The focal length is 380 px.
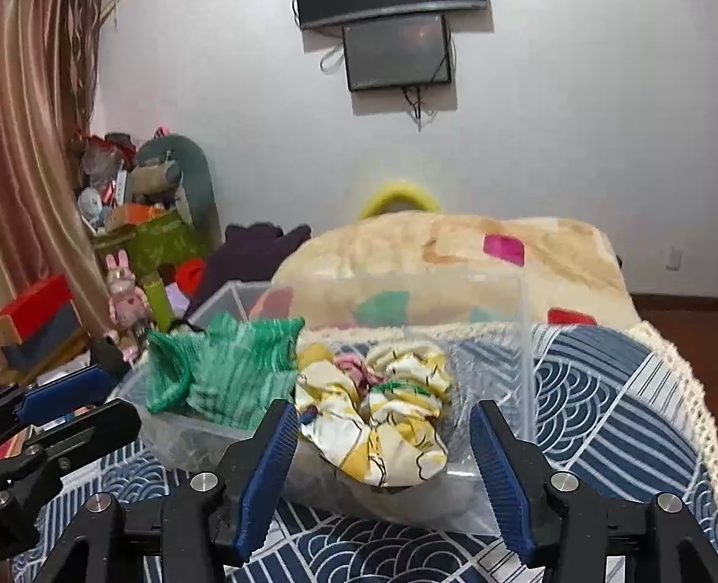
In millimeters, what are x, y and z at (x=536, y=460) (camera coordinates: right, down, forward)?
(44, 42, 80)

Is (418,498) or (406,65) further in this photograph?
(406,65)

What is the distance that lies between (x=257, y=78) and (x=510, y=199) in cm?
120.8

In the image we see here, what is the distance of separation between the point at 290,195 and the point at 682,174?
177.9cm

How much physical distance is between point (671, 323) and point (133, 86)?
2980 millimetres

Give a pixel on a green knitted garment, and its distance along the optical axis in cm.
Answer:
[226,371], 18.9 cm

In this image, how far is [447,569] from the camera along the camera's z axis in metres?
0.148

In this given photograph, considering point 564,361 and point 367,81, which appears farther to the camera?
point 367,81

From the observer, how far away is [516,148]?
1.322 m

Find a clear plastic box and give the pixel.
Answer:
(465, 376)

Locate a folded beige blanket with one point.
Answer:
(453,268)

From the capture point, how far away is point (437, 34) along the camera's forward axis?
44.54 inches

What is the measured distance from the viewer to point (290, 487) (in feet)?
0.636

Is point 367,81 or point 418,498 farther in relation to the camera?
point 367,81

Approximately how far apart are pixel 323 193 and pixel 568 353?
4.907 feet

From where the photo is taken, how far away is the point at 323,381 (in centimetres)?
17.9

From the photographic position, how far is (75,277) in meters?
1.455

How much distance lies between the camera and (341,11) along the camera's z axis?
1172mm

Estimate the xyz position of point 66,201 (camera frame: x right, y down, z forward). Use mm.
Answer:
(-1420, -461, 1377)

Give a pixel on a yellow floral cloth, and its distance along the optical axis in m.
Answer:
[386,420], 0.141 m

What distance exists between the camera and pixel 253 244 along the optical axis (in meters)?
0.897
